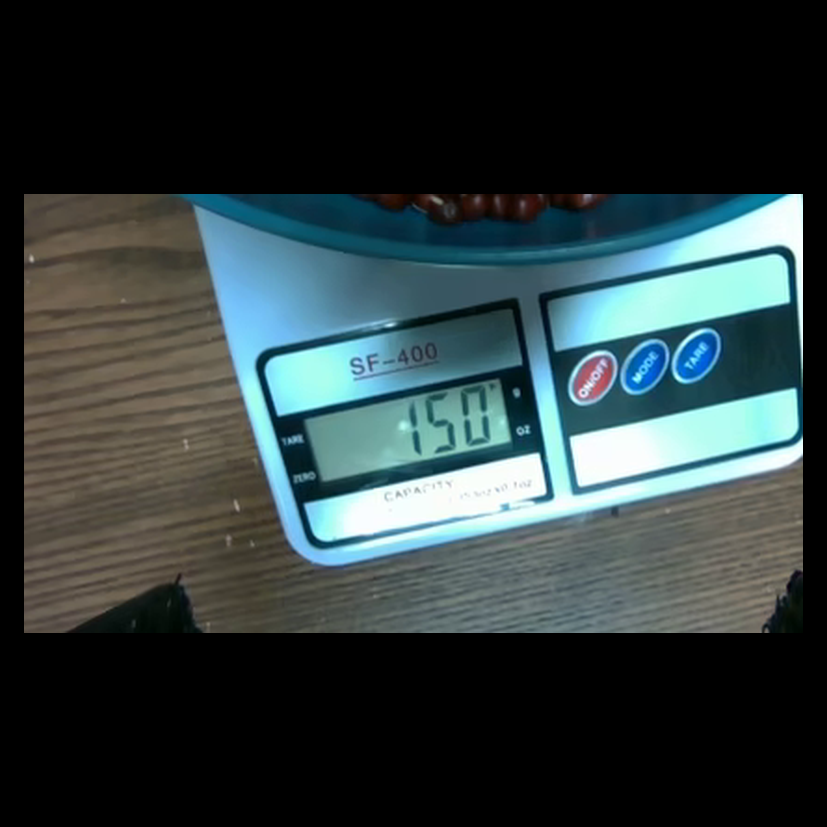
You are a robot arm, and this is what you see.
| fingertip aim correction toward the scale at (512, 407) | 5 mm right and 1 mm up |
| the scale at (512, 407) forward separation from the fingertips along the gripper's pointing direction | 74 mm |
